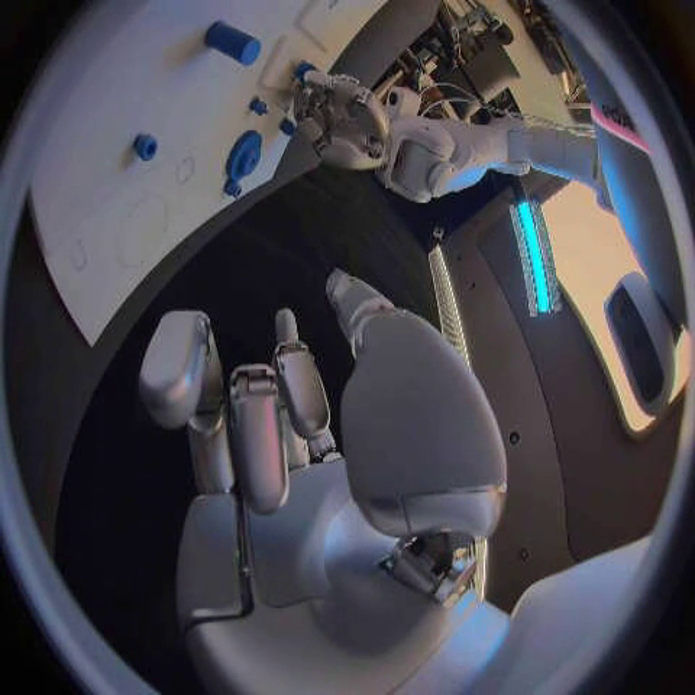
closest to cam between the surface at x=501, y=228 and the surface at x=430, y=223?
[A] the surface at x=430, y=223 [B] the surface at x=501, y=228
B
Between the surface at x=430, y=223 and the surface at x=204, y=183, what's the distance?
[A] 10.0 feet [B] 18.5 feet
A
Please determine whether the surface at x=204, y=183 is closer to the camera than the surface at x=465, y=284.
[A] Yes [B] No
A
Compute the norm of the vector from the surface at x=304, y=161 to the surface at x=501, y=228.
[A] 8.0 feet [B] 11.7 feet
A
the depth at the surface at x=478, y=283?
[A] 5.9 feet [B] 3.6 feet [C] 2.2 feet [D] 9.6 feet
A
